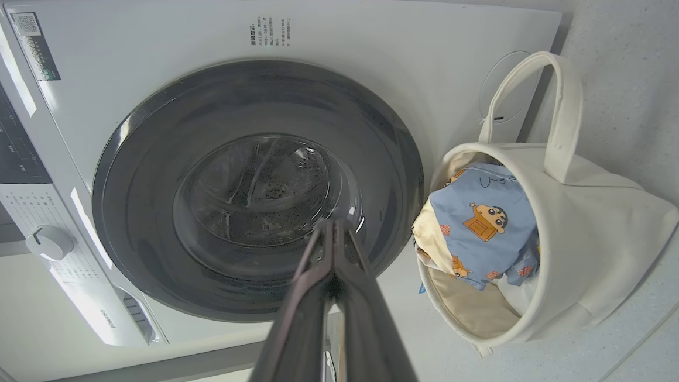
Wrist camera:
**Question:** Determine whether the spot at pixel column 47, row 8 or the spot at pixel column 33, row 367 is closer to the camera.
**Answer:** the spot at pixel column 47, row 8

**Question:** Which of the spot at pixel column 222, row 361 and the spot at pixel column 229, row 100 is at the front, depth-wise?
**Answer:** the spot at pixel column 229, row 100

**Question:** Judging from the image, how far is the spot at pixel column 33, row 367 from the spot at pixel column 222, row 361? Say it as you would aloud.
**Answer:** ninety-six centimetres

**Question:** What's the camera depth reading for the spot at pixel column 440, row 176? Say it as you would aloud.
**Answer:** forty-seven centimetres

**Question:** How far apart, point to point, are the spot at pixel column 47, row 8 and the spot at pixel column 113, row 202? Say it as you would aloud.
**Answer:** twenty-two centimetres

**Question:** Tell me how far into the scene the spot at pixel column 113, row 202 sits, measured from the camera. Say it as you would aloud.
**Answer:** thirty-six centimetres

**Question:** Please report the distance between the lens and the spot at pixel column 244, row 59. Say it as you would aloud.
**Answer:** thirty-four centimetres

